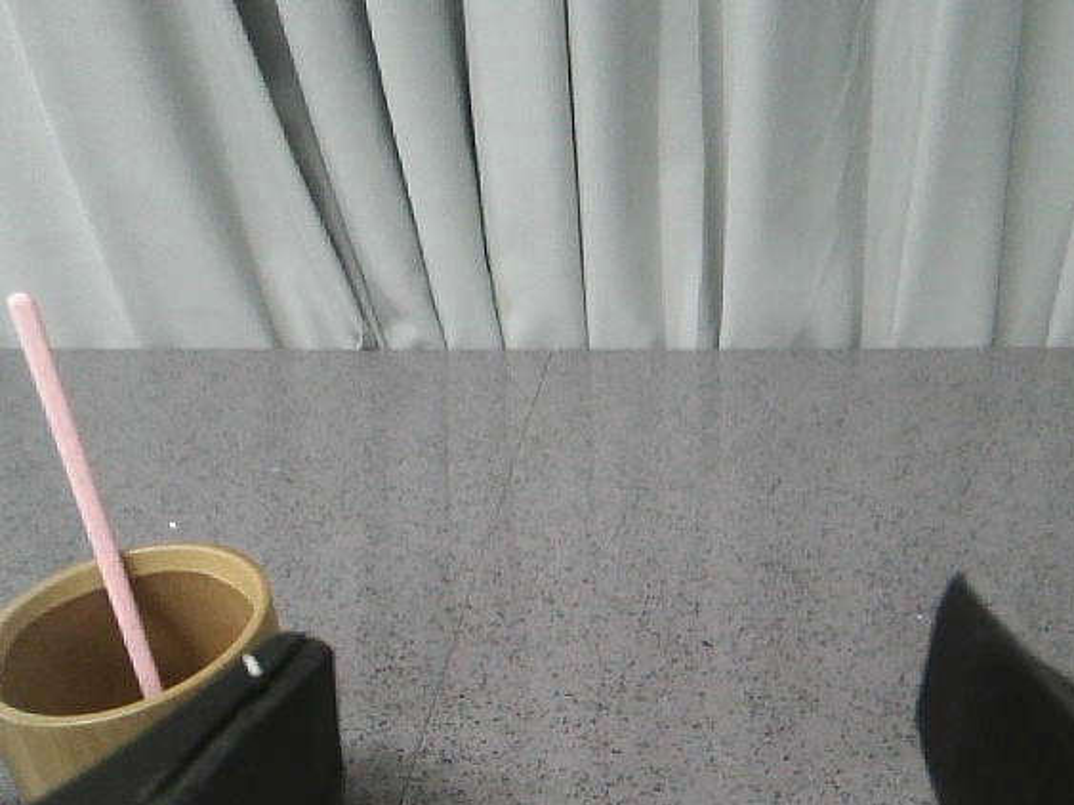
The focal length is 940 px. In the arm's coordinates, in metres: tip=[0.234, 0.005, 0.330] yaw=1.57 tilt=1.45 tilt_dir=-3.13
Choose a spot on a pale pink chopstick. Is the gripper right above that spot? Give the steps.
Pale pink chopstick: pixel (27, 323)
Spot straight below the gripper: below the image
Gap right in the image ≈ -0.184 m
Gap up in the image ≈ 0.186 m
Image right, in the arm's axes = (cos(yaw), sin(yaw)) = (cos(1.57), sin(1.57)) = (0.001, 1.000)
Image up, in the arm's axes = (-sin(yaw), cos(yaw)) = (-1.000, 0.001)
Move = gap right × image right + gap up × image up = -0.184 × (0.001, 1.000) + 0.186 × (-1.000, 0.001) = (-0.186, -0.184) m
Goal = tip + move = (0.234, 0.005) + (-0.186, -0.184) = (0.048, -0.179) m
Distance to move = √((-0.186)² + (-0.184)²) = 0.262 m
Lined up (within 0.02 m)? 0.262 ≥ 0.02, so no
